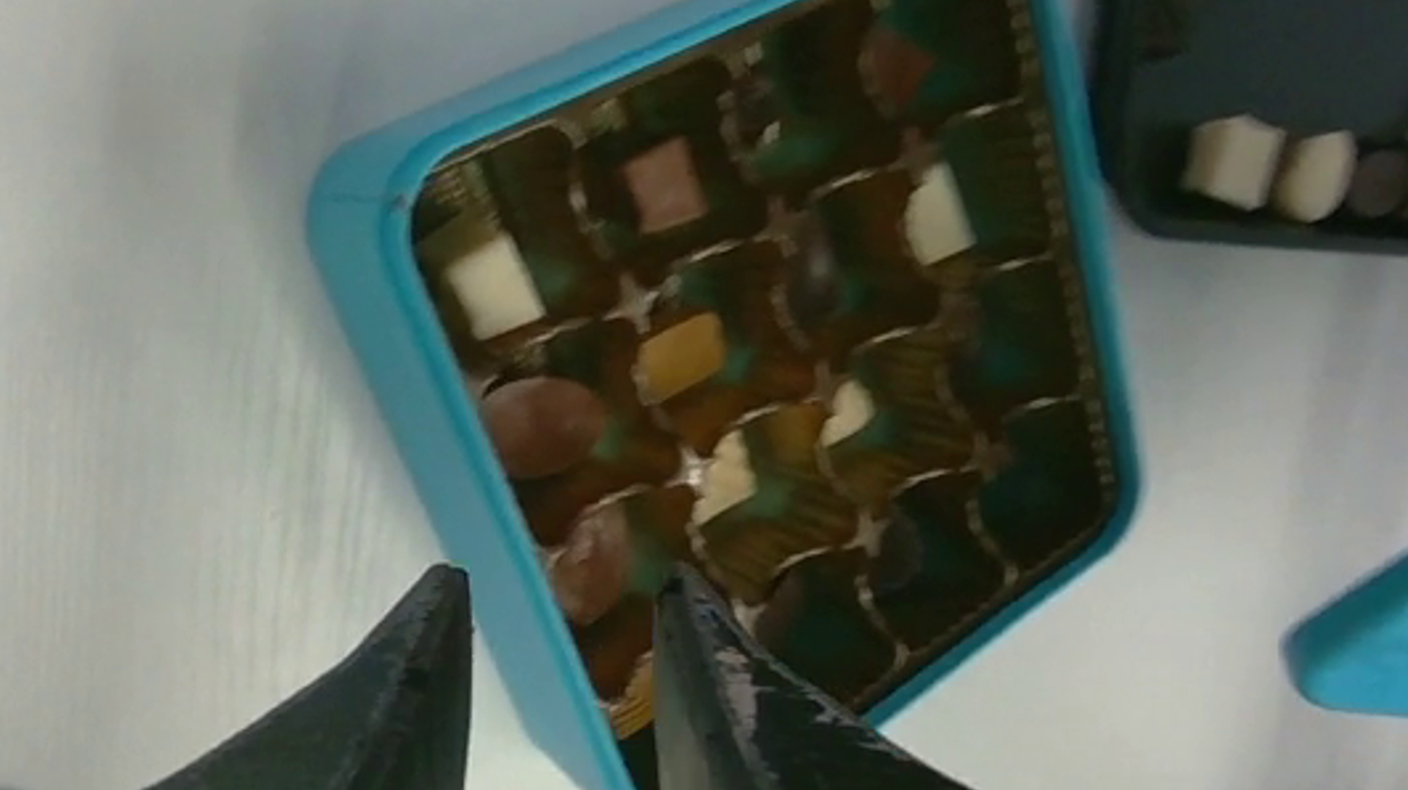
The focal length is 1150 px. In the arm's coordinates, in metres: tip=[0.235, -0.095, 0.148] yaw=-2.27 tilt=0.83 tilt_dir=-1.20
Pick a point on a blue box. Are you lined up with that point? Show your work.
Blue box: at (380, 165)
Going straight down, the gripper lands at: (293, 426)
Error right in the image: about 0.010 m
Error up in the image: about 0.058 m
Image right, in the arm's axes = (cos(yaw), sin(yaw)) = (cos(-2.27), sin(-2.27)) = (-0.644, -0.765)
Image up, in the arm's axes = (-sin(yaw), cos(yaw)) = (0.765, -0.644)
Move = error right * image right + error up * image up = 0.010 * (-0.644, -0.765) + 0.058 * (0.765, -0.644) = (0.038, -0.045) m
Target = tip + move = (0.235, -0.095) + (0.038, -0.045) = (0.273, -0.140) m
Distance to move = sqrt(0.038^2 + (-0.045)^2) = 0.059 m
Lined up (within 0.02 m)? 0.059 >= 0.02, so no
